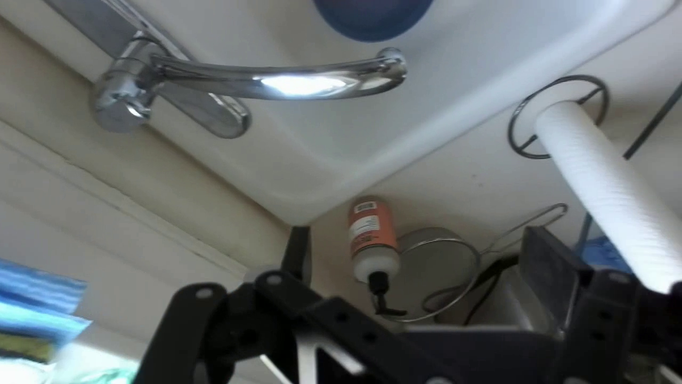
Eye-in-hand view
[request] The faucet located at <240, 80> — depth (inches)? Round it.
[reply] 12
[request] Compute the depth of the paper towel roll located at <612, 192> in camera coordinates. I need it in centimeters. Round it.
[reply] 39
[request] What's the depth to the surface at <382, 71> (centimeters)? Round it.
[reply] 29
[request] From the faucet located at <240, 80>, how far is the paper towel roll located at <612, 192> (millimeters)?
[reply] 372
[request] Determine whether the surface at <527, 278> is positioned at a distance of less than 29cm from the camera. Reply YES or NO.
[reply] YES
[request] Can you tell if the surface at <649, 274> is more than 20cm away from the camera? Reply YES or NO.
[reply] YES
